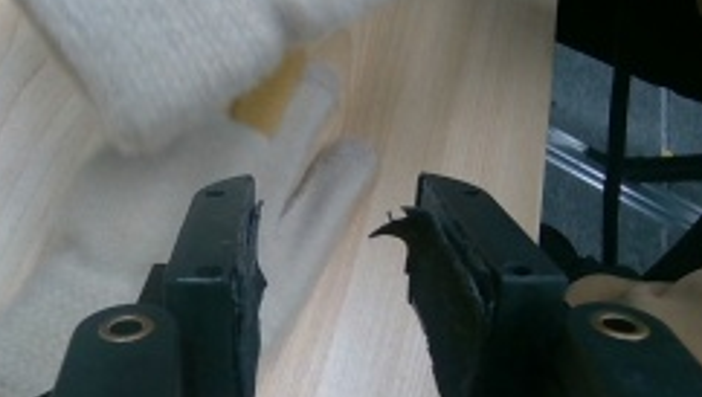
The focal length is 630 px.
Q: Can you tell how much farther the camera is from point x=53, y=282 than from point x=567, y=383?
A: ~11.1 centimeters
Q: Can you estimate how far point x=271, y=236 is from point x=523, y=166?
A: ~14.0 centimeters
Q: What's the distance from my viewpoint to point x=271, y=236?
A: ~24.0 centimeters
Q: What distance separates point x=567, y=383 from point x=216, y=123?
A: ~19.0 centimeters
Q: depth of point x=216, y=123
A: ~24.0 centimeters
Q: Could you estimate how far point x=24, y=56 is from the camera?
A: ~24.3 centimeters
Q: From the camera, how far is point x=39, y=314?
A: ~17.9 centimeters
